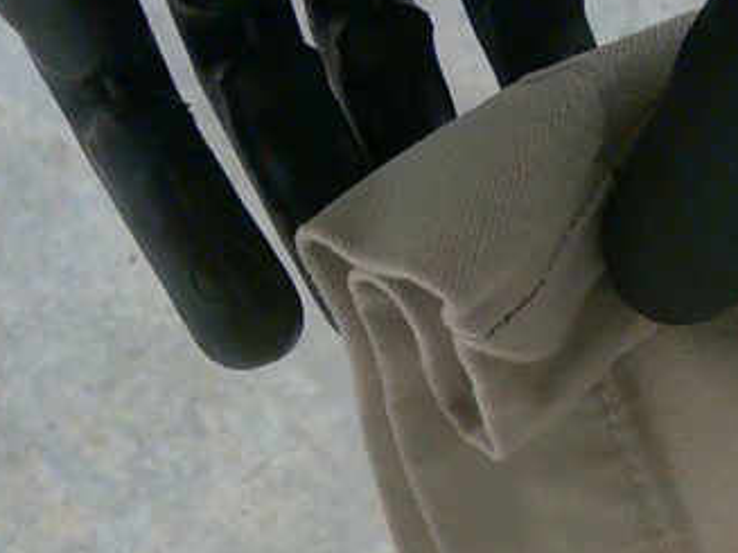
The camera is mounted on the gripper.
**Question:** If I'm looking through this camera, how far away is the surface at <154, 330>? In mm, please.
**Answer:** approx. 648 mm

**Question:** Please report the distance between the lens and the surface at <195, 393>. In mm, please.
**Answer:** approx. 652 mm

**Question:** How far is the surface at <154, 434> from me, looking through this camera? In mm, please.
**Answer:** approx. 643 mm

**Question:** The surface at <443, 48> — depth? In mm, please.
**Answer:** approx. 718 mm

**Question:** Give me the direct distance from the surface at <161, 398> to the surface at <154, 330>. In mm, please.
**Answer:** approx. 48 mm

